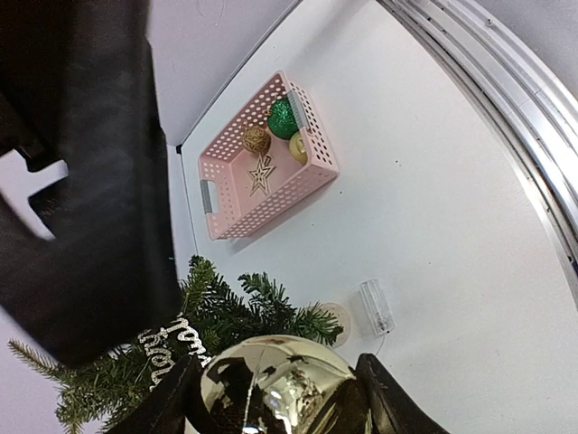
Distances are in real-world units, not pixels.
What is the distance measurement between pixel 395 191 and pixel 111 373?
0.409 meters

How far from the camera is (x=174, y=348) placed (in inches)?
8.29

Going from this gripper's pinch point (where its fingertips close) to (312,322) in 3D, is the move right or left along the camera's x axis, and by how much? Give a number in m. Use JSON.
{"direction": "right", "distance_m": 0.029}

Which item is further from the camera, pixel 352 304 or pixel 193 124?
pixel 193 124

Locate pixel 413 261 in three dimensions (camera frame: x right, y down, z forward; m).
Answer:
(0.180, 0.068, 0.388)

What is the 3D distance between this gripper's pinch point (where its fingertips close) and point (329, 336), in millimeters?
178

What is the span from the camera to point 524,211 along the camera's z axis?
0.285m

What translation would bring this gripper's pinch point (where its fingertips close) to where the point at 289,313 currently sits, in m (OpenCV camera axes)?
(0.009, 0.043, 0.188)

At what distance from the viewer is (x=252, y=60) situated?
28.25 inches

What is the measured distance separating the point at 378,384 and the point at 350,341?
0.407m

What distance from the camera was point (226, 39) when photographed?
700mm

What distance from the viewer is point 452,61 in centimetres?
35.9

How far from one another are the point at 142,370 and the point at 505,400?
40.5 centimetres

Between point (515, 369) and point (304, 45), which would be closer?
point (515, 369)

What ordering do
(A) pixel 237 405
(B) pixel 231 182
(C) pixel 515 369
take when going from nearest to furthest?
(A) pixel 237 405 < (C) pixel 515 369 < (B) pixel 231 182

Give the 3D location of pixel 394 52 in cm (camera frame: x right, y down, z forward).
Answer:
(18.5, -25.8, 43.2)

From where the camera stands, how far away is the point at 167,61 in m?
0.701

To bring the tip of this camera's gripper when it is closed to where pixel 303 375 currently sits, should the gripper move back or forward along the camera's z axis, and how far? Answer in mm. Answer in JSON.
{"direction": "back", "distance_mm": 21}

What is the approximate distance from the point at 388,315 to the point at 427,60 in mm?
381

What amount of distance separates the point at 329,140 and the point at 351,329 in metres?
0.314

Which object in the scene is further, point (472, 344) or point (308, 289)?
point (308, 289)

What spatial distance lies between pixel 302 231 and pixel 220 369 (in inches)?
18.23

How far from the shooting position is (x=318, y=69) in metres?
0.550

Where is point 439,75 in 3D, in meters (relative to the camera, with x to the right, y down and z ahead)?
(0.231, -0.198, 0.377)

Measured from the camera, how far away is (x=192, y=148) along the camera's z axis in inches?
35.13

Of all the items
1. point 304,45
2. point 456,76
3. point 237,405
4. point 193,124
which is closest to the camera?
point 237,405

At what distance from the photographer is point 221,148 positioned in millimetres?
671
